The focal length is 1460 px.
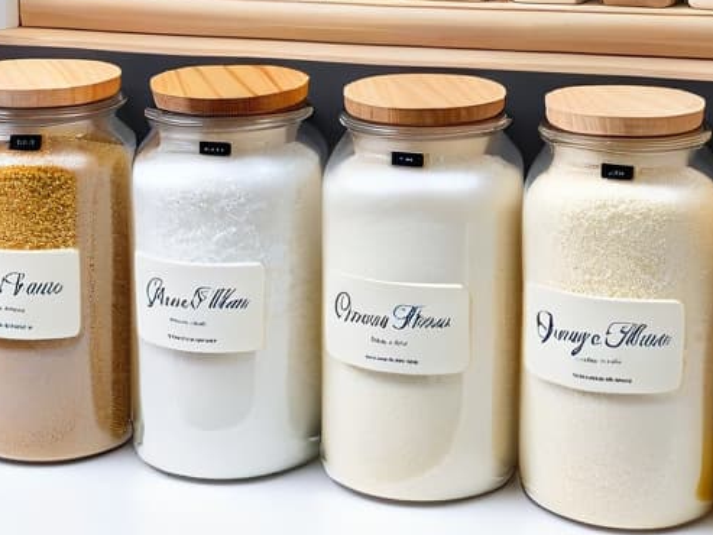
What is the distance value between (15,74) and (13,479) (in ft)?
1.01

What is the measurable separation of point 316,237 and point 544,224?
19cm

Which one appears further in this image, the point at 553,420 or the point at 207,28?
the point at 207,28

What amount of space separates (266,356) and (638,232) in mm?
294

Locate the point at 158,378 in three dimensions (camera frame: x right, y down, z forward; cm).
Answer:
(-15, 8, 111)

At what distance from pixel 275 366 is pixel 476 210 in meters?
0.20

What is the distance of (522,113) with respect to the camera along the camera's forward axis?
1.26 m

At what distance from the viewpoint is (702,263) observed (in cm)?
100

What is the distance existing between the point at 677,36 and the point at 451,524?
464 mm

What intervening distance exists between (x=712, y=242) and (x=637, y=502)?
0.19m

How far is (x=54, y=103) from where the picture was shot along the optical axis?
42.5 inches

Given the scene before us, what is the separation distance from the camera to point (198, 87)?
3.55 feet

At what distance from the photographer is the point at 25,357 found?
112 cm

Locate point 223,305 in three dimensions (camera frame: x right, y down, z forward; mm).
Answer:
(-95, 27, 1059)

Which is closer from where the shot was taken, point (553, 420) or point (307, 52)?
point (553, 420)

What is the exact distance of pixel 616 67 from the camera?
1.22 metres

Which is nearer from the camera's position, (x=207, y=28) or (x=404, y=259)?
(x=404, y=259)

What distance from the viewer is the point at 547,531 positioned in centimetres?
104

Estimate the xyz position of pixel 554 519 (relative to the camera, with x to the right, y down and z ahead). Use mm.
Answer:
(144, 183, 1061)

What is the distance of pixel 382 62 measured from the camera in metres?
1.26

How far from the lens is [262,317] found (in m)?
1.07
